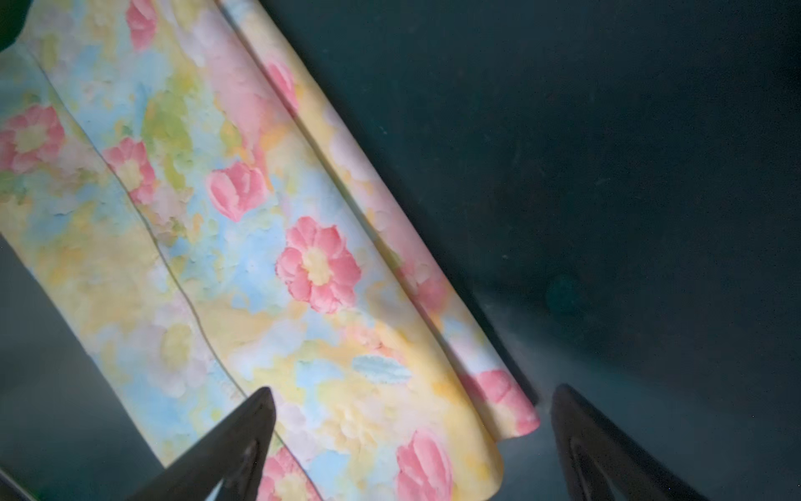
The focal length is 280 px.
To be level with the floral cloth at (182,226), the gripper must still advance 86 millimeters.
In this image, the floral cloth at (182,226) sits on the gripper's left.
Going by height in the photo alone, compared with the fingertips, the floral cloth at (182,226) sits higher.
